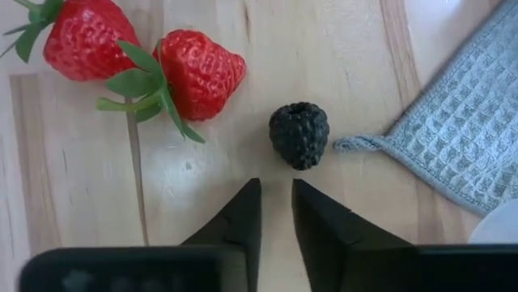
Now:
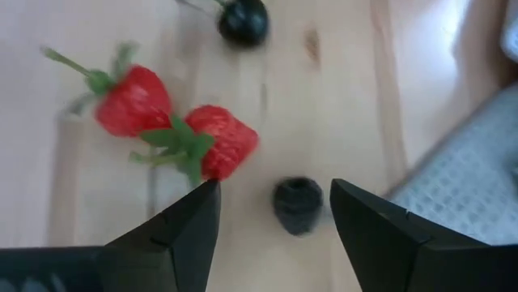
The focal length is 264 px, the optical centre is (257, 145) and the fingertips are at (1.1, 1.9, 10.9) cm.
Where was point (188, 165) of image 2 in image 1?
[168, 108]
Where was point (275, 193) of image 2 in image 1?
[271, 123]
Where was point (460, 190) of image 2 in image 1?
[483, 99]
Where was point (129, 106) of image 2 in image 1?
[79, 35]
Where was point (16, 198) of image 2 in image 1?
out of view
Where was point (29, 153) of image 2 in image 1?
out of view
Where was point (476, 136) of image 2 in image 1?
[498, 36]
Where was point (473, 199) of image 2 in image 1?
[499, 108]
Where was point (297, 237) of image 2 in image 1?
[303, 171]
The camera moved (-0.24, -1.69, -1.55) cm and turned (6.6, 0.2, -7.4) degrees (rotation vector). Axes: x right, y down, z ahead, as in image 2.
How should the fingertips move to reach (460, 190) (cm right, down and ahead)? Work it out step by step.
Match in image 1: (483, 99)
Lens distortion: small
With the camera's turn undone = (483, 99) rotated by (-6.6, -0.2, 7.4) degrees = (482, 159)
Parallax in y = 159 - 190 = -31 px
Pixels from centre = 159 - 145 = 14 px
Depth = (focal length × move down - pixels from centre × move ahead) / parallax = (264 × (-1.69) - 14 × (-1.55)) / (-31) = (-446.16 - (-21.7)) / (-31) = -424.46 / (-31) = 13.7 cm
Right of the camera ≈ 10.7 cm
Down from the camera ≈ 2.4 cm
Offset = (right, down, depth) - fingertips = (10.7, 2.4, 13.7) - (1.1, 1.9, 10.9) = (9.6, 0.5, 2.8) cm
Between the fingers? no
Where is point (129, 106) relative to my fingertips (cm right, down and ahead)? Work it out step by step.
Match in image 1: (79, 35)
Lens distortion: small
With the camera's turn undone = (79, 35) rotated by (-6.6, -0.2, 7.4) degrees = (99, 48)
Parallax in y = 48 - 106 = -58 px
Pixels from centre = 48 - 145 = -97 px
Depth = (focal length × move down - pixels from centre × move ahead) / parallax = (264 × (-1.69) - (-97) × (-1.55)) / (-58) = (-446.16 - 150.35) / (-58) = -596.51 / (-58) = 10.3 cm
Right of the camera = (x - centre x) × depth / focal length = (129 - 257) × 10.3 / 264 = -5.0 cm
Down from the camera = (y - centre y) × depth / focal length = (106 - 145) × 10.3 / 264 = -1.5 cm
Offset = (right, down, depth) - fingertips = (-5.0, -1.5, 10.3) - (1.1, 1.9, 10.9) = (-6.1, -3.4, -0.6) cm
Between the fingers? no
